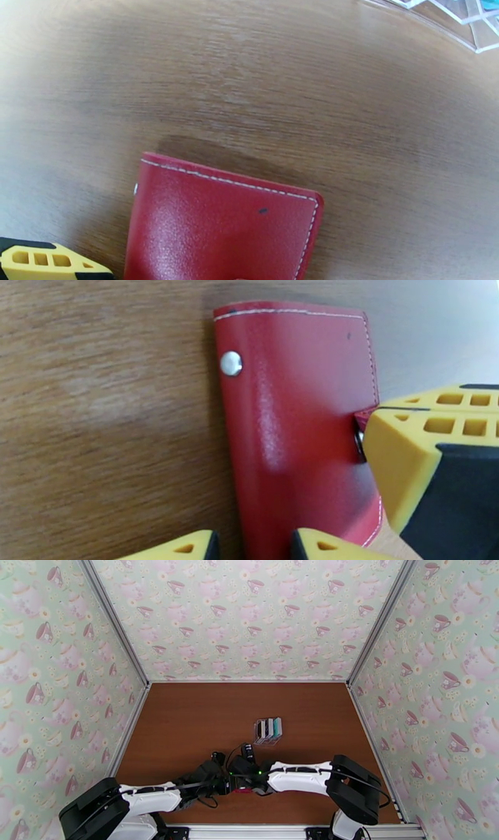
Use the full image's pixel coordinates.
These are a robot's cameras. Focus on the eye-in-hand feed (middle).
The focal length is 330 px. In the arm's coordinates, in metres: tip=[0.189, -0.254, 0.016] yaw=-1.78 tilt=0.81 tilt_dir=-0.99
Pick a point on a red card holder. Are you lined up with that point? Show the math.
Red card holder: at (297, 420)
Going straight down, the gripper lands at: (266, 536)
Error right in the picture ≈ 0.008 m
Error up in the picture ≈ 0.036 m
Picture right, in the arm's axes = (cos(yaw), sin(yaw)) = (cos(-1.78), sin(-1.78)) = (-0.208, -0.978)
Picture up, in the arm's axes = (-sin(yaw), cos(yaw)) = (0.978, -0.208)
Move = error right × picture right + error up × picture up = 0.008 × (-0.208, -0.978) + 0.036 × (0.978, -0.208) = (0.034, -0.015) m
Target = tip + move = (0.189, -0.254) + (0.034, -0.015) = (0.223, -0.269) m
Distance to move = √(0.034² + (-0.015)²) = 0.037 m
Lined up (within 0.02 m)? 0.037 ≥ 0.02, so no
